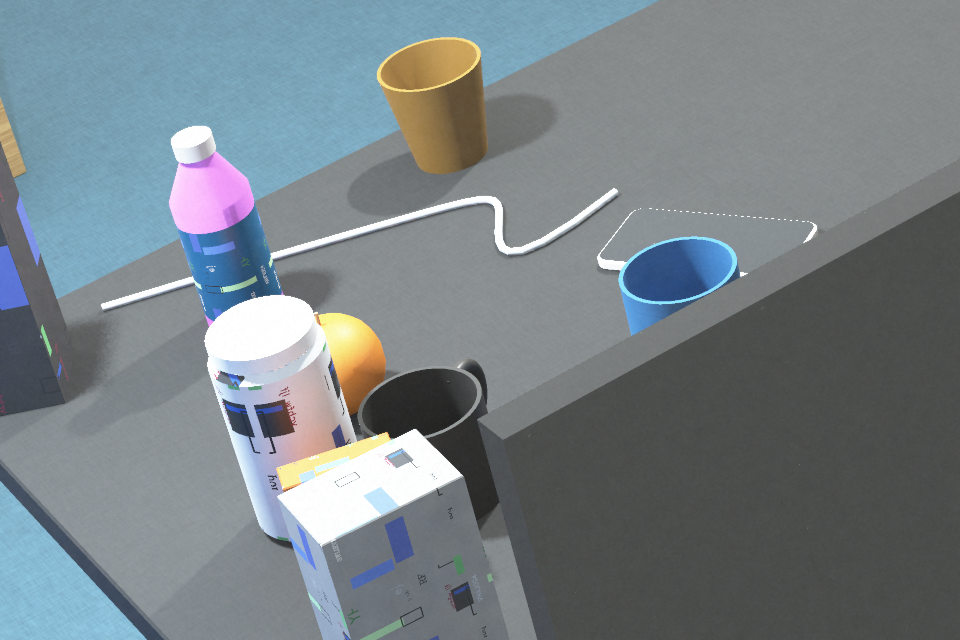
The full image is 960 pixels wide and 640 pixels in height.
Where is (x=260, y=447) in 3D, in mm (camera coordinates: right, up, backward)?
(-141, -82, -1934)

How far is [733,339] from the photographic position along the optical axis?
3.941 feet

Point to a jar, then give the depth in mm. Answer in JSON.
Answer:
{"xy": [275, 394], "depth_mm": 1909}

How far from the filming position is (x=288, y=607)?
192.6 centimetres

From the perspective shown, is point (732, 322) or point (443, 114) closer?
point (732, 322)

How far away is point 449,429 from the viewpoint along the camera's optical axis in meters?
1.919

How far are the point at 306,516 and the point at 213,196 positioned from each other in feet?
1.653

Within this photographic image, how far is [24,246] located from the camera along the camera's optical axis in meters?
2.160

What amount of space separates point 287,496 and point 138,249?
2.615 m

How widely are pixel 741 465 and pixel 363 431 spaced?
0.735 meters

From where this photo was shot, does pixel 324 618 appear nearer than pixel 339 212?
Yes

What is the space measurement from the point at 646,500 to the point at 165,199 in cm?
324.6

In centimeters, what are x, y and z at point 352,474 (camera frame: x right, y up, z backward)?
(-7.3, -8.8, -172.1)

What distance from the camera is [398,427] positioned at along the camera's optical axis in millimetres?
1999

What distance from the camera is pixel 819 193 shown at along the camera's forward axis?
86.61 inches

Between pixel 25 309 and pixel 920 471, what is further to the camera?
pixel 25 309

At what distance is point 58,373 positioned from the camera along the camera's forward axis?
2.186 m

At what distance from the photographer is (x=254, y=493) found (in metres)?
1.969
